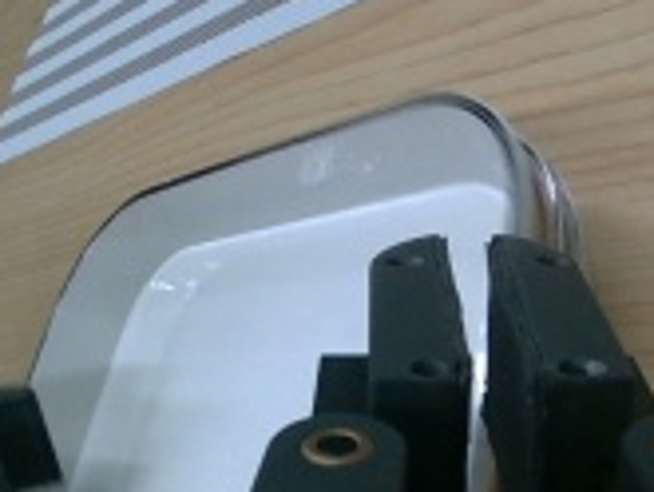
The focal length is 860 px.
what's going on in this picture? a dark gripper is held over a shallow white tray with rounded corners on a light wood surface, with something striped at the top left.
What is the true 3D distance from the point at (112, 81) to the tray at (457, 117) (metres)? 0.249 m
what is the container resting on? a light wood surface
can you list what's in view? white tray, dark gripper, wood surface, striped grey and white item
